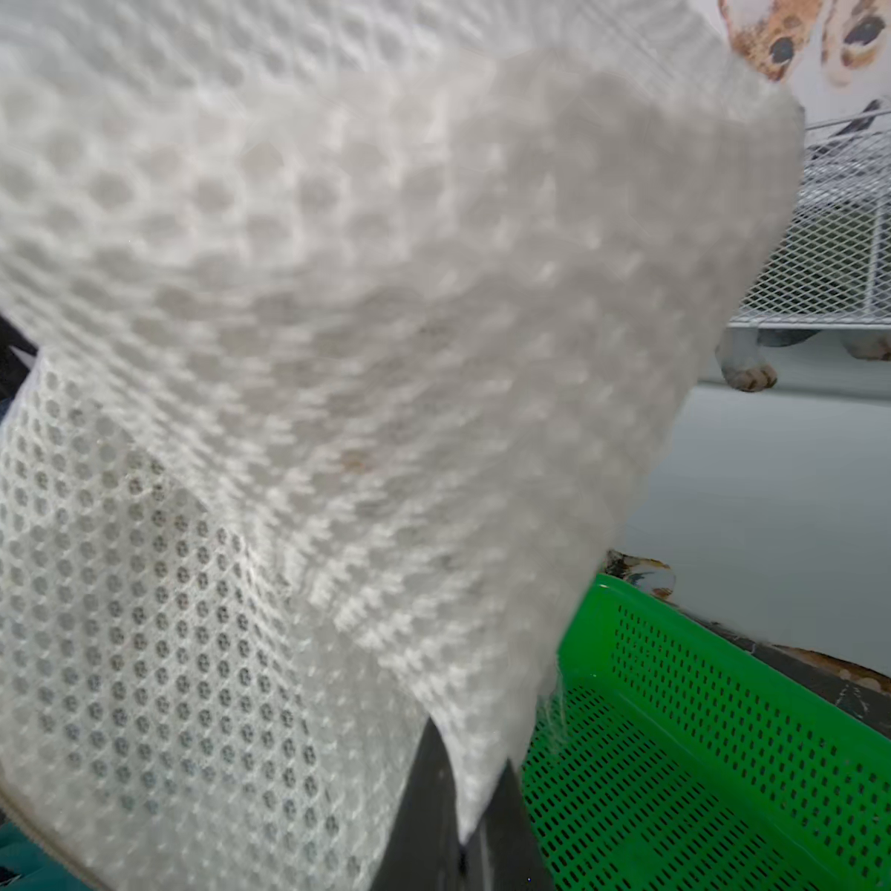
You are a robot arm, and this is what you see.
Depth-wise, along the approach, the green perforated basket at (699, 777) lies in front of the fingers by 19 cm.
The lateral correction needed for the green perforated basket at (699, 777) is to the right.
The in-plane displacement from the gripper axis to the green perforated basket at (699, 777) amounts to 19 cm to the right and 32 cm down.
